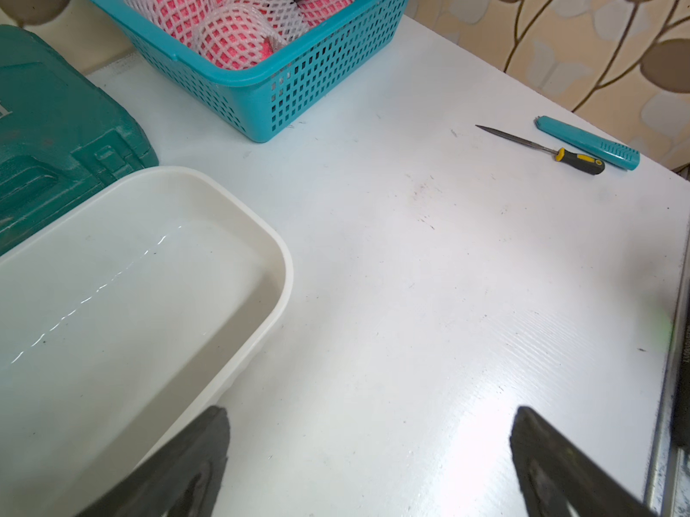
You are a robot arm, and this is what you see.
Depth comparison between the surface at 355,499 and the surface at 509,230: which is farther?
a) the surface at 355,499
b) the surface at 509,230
b) the surface at 509,230

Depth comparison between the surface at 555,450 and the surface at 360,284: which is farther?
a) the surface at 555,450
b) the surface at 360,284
b) the surface at 360,284

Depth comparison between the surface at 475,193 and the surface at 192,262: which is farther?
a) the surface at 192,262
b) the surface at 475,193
b) the surface at 475,193

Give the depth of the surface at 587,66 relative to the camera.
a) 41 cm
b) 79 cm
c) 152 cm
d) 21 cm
a) 41 cm

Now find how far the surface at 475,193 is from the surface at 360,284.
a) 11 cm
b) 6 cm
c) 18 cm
c) 18 cm

